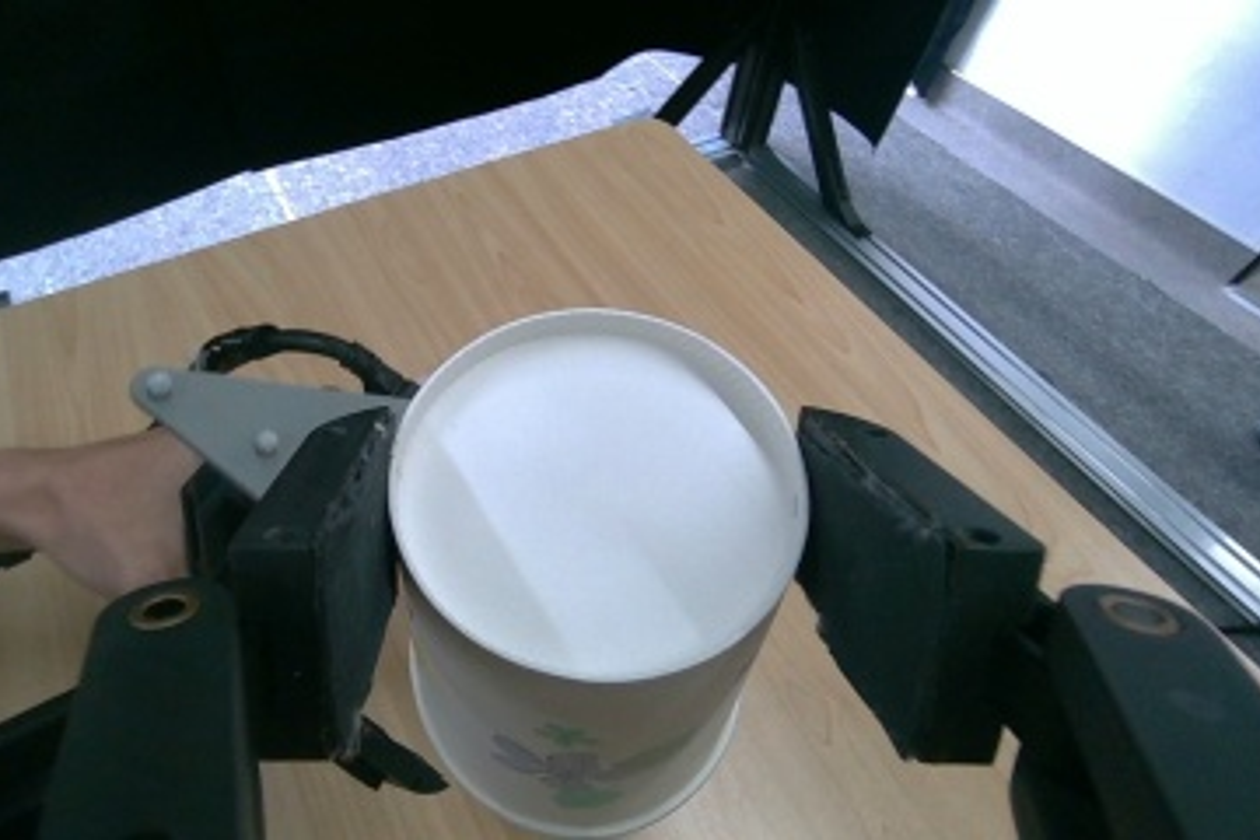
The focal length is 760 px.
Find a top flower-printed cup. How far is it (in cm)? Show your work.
Position in the image: (593, 526)
Opposite edges: (407, 574), (792, 574)
Size in pixels = 792 − 407 = 385 px
Actual size ≈ 4.3 cm
Distance = focal length × actual size ÷ size in pixels = 760 × 4.3 ÷ 385 = 8.5 cm
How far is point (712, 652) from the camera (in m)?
0.08
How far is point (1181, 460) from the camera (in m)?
1.20
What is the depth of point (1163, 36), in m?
1.38
